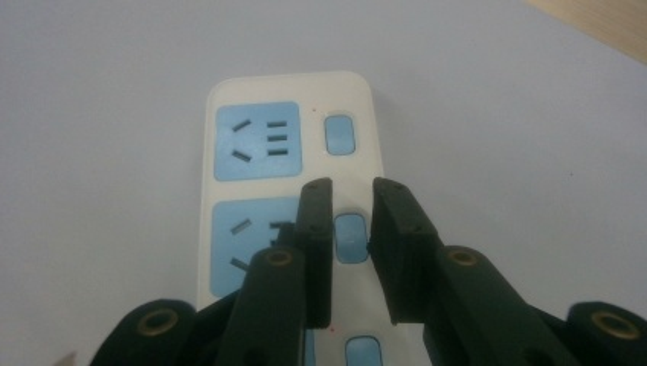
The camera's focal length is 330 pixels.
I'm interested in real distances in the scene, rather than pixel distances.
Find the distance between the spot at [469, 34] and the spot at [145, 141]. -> 7.3 inches
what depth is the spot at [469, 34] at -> 7.5 inches
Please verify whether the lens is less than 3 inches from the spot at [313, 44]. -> no
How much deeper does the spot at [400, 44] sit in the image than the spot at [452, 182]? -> 1.1 inches
